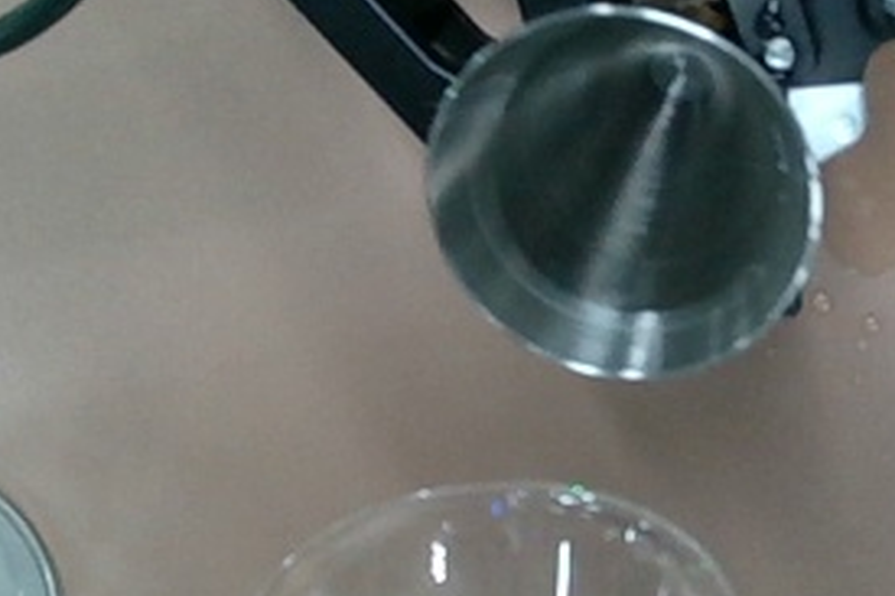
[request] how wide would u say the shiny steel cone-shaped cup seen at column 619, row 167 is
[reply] Approximately 4.8 cm.
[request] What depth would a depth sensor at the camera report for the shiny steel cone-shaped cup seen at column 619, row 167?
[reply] Approximately 16.0 cm.
